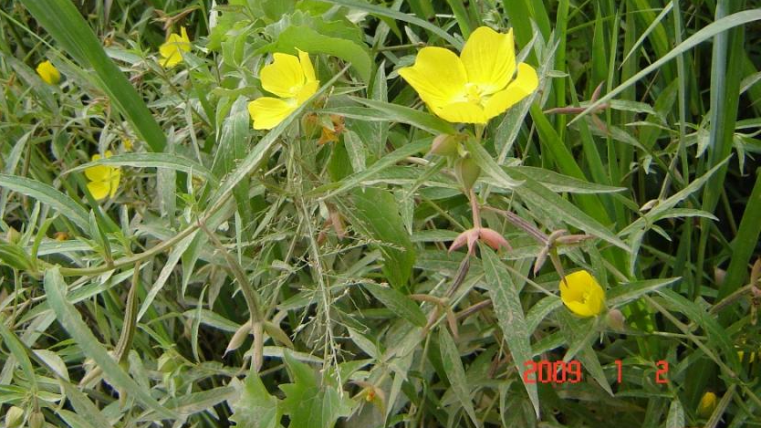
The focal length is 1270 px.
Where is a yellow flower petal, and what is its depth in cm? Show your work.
Position in the image: (436, 77)
Opposite edges: (417, 52), (467, 120)
Size in pixels = sqrt((467 - 417)^2 + (120 - 52)^2) = 84 px
Actual size: about 3.3 cm
Distance from the camera = focal length * actual size / size in pixels = 1270 * 3.3 / 84 = 49.9 cm
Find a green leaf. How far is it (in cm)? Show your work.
Position in the image: (510, 318)
Opposite edges: (487, 246), (539, 414)
Size in pixels = sqrt((539 - 487)^2 + (414 - 246)^2) = 176 px
Actual size: about 6.5 cm
Distance from the camera = focal length * actual size / size in pixels = 1270 * 6.5 / 176 = 46.9 cm
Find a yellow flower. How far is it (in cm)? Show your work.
Position in the image: (473, 78)
Opposite edges: (407, 81), (536, 72)
Size in pixels = sqrt((536 - 407)^2 + (81 - 72)^2) = 129 px
Actual size: about 5.1 cm
Distance from the camera = focal length * actual size / size in pixels = 1270 * 5.1 / 129 = 50.2 cm
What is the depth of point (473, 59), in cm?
50.5
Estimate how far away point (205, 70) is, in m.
0.619
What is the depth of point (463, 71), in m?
0.503
